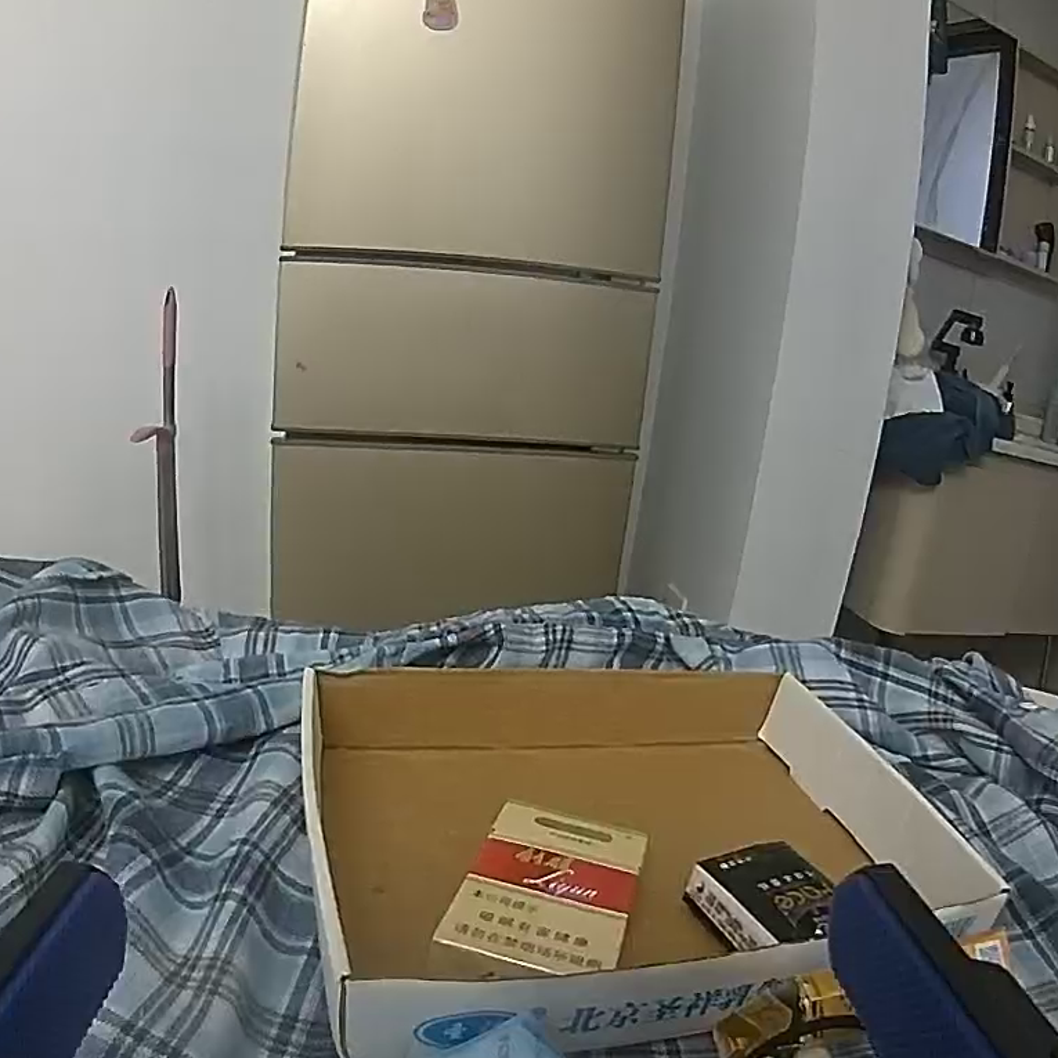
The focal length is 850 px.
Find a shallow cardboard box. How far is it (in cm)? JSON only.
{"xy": [865, 771], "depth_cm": 34.8}
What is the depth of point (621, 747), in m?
0.41
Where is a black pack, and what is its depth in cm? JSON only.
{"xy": [764, 889], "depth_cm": 28.1}
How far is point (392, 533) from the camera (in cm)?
118.9
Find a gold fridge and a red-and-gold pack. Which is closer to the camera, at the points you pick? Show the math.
Gold fridge: pixel (480, 217), depth ≈ 103.4 cm
Red-and-gold pack: pixel (545, 885), depth ≈ 27.3 cm
Comparison: 27.3 < 103.4
Answer: red-and-gold pack
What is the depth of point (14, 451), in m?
1.49
